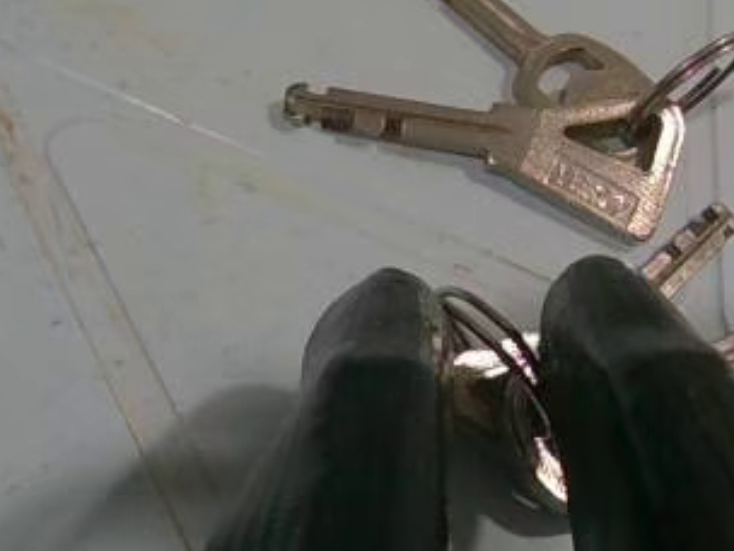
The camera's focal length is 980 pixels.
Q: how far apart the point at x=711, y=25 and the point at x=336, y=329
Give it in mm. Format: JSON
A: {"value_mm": 101}
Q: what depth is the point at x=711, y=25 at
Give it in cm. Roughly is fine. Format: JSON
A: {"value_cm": 16}
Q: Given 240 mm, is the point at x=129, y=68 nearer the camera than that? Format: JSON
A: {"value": true}
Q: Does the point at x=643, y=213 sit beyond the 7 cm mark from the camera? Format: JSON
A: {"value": true}
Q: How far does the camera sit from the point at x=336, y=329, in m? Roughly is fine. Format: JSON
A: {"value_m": 0.09}
